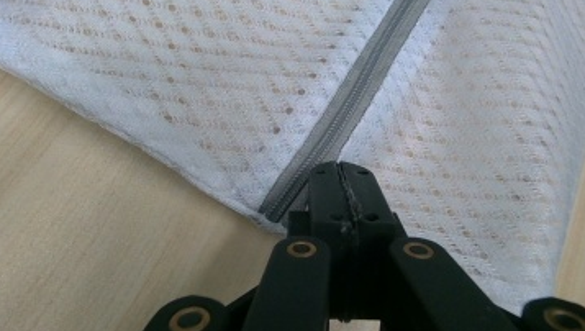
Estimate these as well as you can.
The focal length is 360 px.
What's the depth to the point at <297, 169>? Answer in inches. 4.0 inches
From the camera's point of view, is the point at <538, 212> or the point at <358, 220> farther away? the point at <538, 212>
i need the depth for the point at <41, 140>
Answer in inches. 4.2 inches
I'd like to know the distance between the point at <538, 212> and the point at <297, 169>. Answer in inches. 3.7 inches
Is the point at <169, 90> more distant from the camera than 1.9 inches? yep
